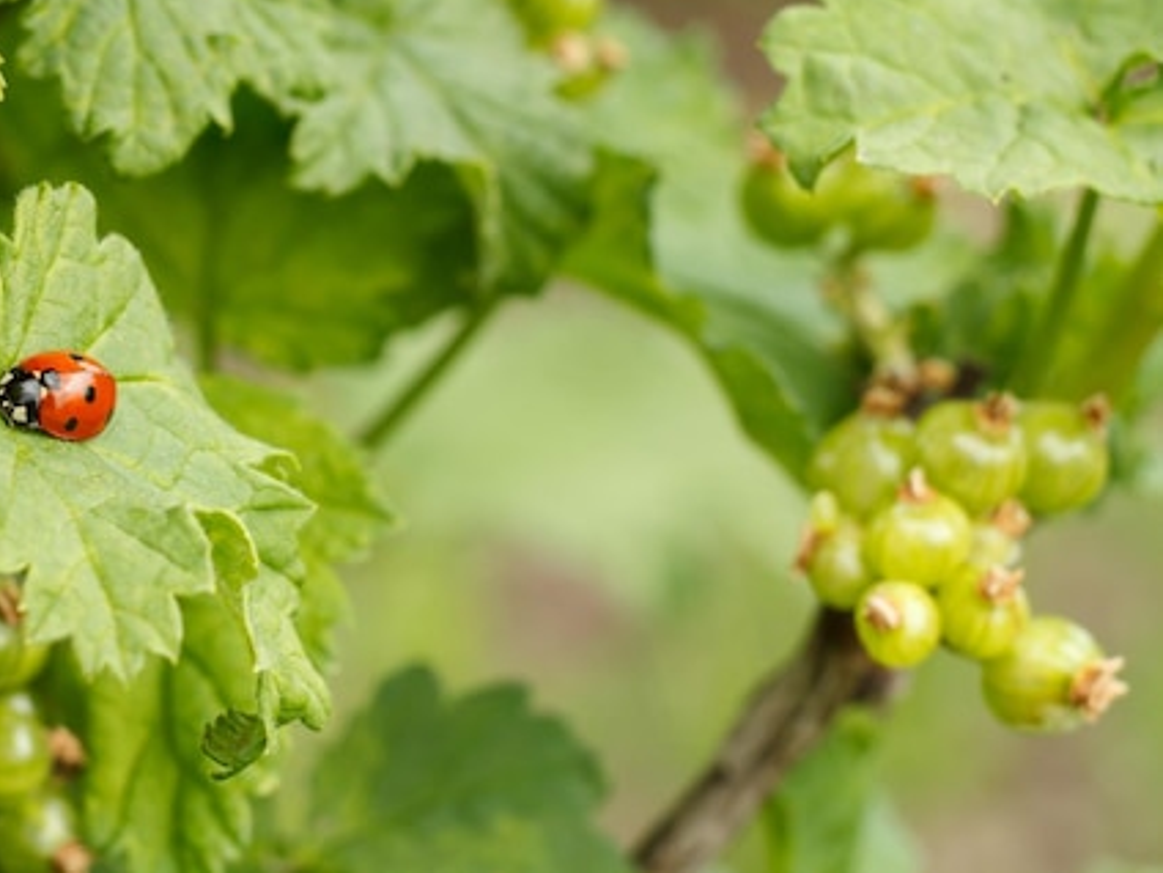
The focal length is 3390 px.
- Give the range difference of the cluster of green currants at (961, 542) relative to the red ladybug shell at (58, 396).
- 3.1 centimeters behind.
- How far away does the green currant berry at (1051, 679) sit from the point where this was shot?
- Approximately 22.0 centimeters.
- If I'm looking through this camera, how far away is the point at (475, 89)?
- Its depth is about 24.6 centimeters.
- How far away from the viewer does the point at (991, 116) sit?
- That's 21.5 centimeters.
- How far does the point at (1073, 701) lie from the point of view of this shot?
- 22.0 centimeters from the camera.
- How far into the scene is the point at (1065, 682), counting from the camera?
- Around 22.0 centimeters.
